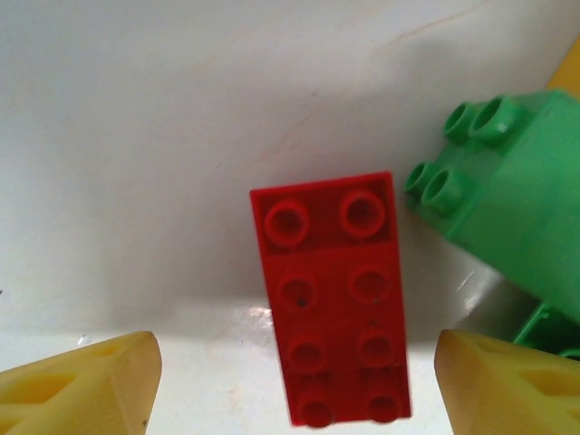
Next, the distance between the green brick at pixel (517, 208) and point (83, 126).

roughly 10.6 cm

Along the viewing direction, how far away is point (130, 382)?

roughly 8.0 cm

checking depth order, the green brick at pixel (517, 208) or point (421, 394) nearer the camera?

the green brick at pixel (517, 208)

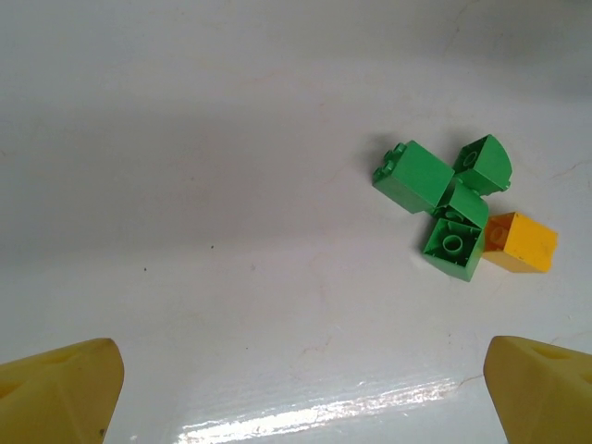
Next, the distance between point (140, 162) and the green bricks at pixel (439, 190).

roughly 20.3 cm

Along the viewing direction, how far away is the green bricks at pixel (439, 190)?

roughly 24.7 cm

